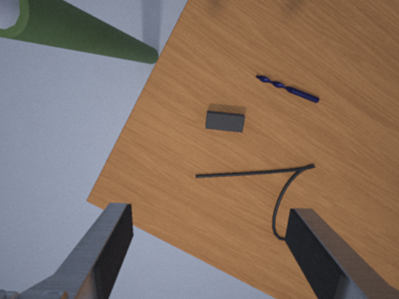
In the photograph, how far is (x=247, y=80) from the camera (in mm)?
341

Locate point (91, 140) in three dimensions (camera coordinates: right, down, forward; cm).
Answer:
(-71.3, -5.5, 137.4)

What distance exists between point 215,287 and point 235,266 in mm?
1594

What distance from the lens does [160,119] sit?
36.3 cm

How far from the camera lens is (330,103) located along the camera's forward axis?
1.153 feet

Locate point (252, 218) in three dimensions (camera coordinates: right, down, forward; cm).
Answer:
(10.2, 13.6, 42.8)

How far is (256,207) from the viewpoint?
1.373ft

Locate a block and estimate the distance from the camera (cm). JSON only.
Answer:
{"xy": [224, 121], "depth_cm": 34.1}

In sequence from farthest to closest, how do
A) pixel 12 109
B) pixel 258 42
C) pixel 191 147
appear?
1. pixel 12 109
2. pixel 191 147
3. pixel 258 42

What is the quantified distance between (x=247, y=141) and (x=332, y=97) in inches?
5.82

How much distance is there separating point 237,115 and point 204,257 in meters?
0.312

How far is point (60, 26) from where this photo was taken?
36.5 centimetres

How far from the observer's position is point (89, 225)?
1.600 m

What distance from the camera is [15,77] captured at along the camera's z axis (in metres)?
1.242

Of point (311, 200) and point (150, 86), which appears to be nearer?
point (150, 86)

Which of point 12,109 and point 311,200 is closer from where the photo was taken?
point 311,200

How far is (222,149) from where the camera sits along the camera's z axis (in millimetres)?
380

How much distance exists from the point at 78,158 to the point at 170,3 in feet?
3.617
